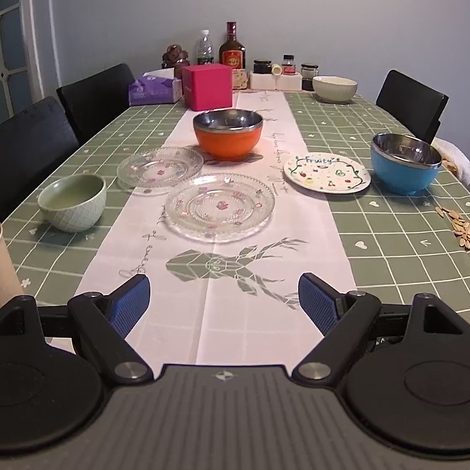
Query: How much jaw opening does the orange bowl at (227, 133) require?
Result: 4.5 inches.
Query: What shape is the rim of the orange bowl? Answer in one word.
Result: Round
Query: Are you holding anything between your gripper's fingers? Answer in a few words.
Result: No, nothing.
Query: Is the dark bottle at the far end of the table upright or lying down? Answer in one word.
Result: Upright
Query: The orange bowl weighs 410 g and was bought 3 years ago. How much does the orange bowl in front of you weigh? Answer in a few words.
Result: 410 g
